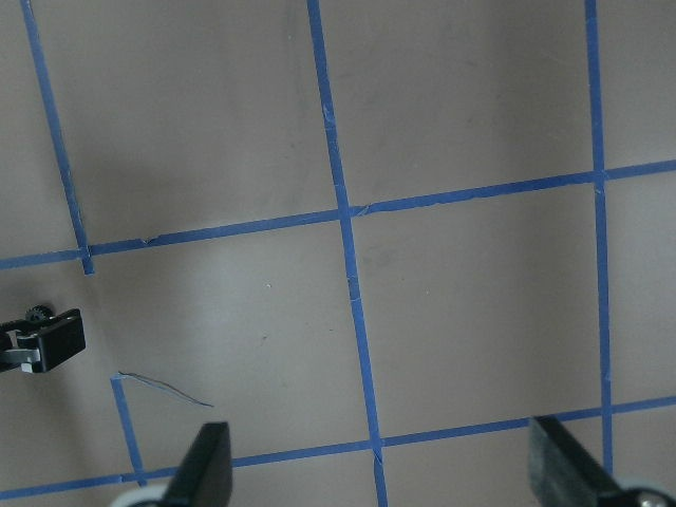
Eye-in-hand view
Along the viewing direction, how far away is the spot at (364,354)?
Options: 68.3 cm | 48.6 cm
48.6 cm
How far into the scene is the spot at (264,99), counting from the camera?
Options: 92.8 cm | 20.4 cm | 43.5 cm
43.5 cm
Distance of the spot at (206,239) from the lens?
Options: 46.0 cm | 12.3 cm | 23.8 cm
46.0 cm
